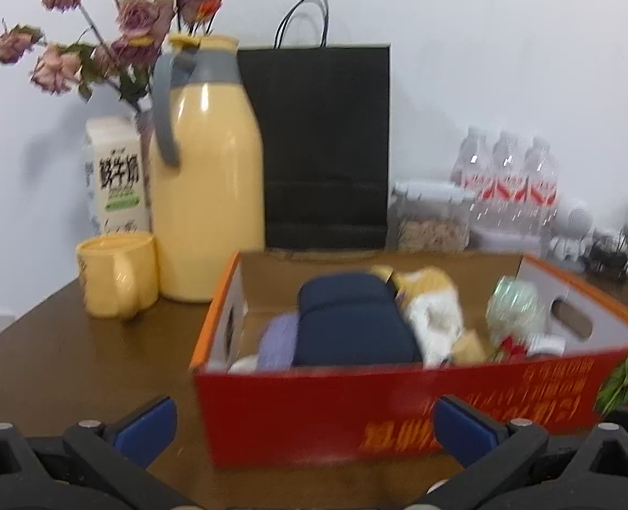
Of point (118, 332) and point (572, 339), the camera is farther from point (118, 332).
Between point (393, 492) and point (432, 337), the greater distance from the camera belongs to point (432, 337).
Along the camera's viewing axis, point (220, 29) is 603 mm out.
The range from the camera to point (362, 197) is 561 mm.
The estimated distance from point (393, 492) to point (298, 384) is 85 mm.
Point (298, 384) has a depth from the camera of 187 mm.
